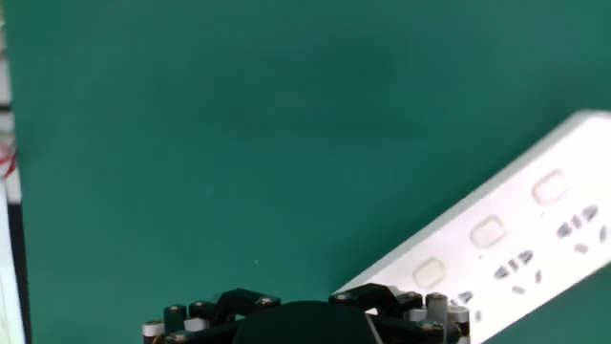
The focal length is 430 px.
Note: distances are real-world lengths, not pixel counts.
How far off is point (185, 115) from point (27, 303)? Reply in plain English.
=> Point (27, 303) and point (185, 115) are 20.7 cm apart.
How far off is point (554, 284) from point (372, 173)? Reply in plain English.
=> Point (372, 173) and point (554, 284) are 12.4 cm apart.
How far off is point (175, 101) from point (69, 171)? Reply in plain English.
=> Point (69, 171) and point (175, 101) are 10.0 cm apart.
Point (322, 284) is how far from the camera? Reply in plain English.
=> Point (322, 284) appears at a camera distance of 30.4 cm.
